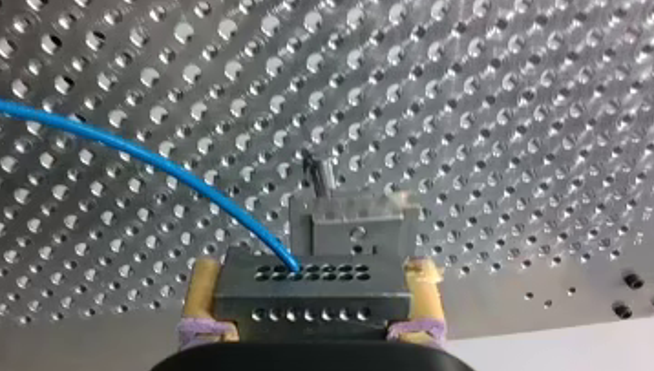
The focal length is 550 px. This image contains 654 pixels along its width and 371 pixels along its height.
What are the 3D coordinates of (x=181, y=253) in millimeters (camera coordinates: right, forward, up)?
(-87, 325, -40)

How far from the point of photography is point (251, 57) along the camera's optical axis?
265 millimetres

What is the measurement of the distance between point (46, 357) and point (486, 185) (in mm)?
303

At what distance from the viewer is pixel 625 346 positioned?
1.397 feet

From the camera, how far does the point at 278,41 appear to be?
263 millimetres

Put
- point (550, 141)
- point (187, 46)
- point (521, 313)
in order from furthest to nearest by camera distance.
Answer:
point (521, 313) → point (550, 141) → point (187, 46)

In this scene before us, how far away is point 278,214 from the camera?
0.32 metres

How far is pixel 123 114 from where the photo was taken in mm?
275

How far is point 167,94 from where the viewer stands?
0.884 feet

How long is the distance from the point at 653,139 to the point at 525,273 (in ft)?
0.37

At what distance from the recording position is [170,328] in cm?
35.7

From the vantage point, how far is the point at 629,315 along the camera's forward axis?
16.09 inches

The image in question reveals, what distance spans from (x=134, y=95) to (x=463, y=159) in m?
0.18

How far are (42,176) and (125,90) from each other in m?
0.07

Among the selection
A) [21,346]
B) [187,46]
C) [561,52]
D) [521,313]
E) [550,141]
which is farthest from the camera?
[521,313]

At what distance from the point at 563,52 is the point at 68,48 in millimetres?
242

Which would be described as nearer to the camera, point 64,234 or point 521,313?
point 64,234

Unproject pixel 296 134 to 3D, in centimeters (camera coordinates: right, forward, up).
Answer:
(-1.6, 29.1, 2.7)

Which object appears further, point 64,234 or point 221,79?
point 64,234

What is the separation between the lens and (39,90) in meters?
0.26

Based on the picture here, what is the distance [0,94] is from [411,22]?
0.20 metres

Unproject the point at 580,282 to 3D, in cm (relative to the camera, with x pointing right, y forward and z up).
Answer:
(17.4, 38.5, -6.7)

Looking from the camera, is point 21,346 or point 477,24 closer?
point 477,24
